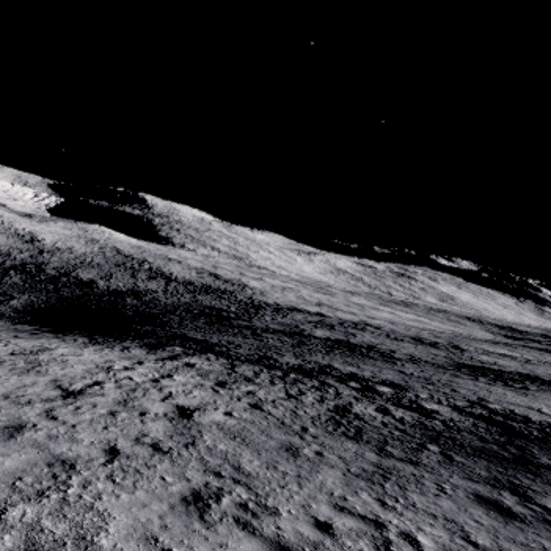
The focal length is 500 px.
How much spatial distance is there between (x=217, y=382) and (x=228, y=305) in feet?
166

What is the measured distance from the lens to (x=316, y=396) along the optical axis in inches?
749

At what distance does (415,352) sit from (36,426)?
3777cm

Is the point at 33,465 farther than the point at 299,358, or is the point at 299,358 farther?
the point at 299,358

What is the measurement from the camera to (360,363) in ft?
106

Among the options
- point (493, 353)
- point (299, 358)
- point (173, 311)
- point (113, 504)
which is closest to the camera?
point (113, 504)

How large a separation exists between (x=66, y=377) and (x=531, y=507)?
12906 millimetres

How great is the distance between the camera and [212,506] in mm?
7369

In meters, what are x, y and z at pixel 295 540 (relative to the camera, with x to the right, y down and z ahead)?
(0.27, 3.73, 6.74)

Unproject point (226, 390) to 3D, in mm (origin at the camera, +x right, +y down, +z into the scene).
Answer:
(-1782, 4209, 17637)

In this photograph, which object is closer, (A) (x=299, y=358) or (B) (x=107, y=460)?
(B) (x=107, y=460)

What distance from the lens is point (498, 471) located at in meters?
12.0

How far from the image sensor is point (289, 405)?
16474mm

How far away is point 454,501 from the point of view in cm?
952

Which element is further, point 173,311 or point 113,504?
point 173,311

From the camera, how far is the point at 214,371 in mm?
21905

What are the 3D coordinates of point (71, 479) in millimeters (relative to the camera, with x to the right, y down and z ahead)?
(-3171, 3196, 7334)

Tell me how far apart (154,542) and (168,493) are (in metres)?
1.62

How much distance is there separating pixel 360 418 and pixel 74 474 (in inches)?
412

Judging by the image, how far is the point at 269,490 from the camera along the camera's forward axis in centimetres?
848

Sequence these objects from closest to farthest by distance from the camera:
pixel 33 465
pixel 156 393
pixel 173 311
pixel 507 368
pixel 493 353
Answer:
pixel 33 465 < pixel 156 393 < pixel 507 368 < pixel 493 353 < pixel 173 311

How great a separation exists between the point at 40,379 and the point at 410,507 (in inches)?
433

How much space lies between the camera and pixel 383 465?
11.2 m
